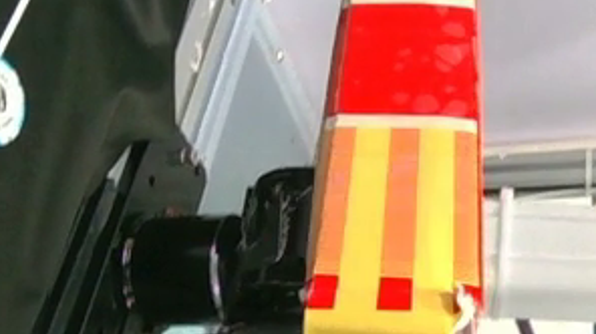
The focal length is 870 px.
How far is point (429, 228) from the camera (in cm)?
10.6
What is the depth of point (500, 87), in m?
0.756
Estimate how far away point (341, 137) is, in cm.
11.4
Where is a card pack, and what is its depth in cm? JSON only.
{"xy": [393, 137], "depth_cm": 11.5}
